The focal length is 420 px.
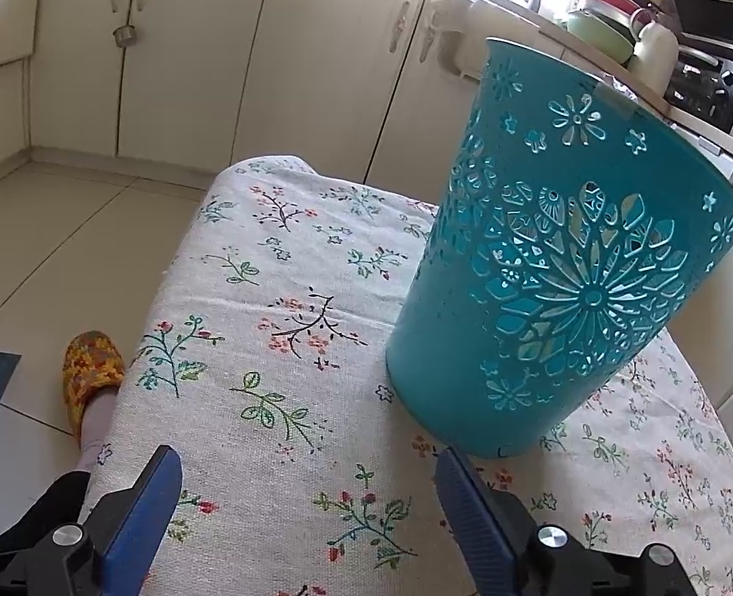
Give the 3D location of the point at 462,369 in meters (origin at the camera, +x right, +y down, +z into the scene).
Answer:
(0.038, 0.027, 0.160)

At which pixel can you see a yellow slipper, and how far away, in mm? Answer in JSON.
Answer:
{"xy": [89, 369], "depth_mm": 492}

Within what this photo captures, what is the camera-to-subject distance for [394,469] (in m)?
0.16

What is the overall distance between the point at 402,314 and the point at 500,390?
0.201 feet

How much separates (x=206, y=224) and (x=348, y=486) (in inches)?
7.05

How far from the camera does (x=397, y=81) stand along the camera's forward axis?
92.6 cm

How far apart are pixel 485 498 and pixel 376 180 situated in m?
1.06

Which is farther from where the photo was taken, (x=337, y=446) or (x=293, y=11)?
(x=293, y=11)

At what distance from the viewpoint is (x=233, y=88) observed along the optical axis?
938 mm

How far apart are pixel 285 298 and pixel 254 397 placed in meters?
0.07

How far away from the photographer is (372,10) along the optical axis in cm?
82.1

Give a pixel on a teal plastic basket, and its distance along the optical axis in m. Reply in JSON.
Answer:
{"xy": [559, 268], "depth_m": 0.120}

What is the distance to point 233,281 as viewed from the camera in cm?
21.2

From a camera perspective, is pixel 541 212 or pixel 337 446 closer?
pixel 541 212

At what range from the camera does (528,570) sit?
6.5 centimetres

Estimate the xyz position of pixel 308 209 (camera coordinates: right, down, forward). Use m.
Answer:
(-0.042, -0.065, 0.300)

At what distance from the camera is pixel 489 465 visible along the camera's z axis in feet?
0.59

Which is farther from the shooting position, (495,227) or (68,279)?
(68,279)

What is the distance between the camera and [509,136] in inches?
4.73

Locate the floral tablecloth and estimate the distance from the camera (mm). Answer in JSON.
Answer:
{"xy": [281, 417], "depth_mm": 159}
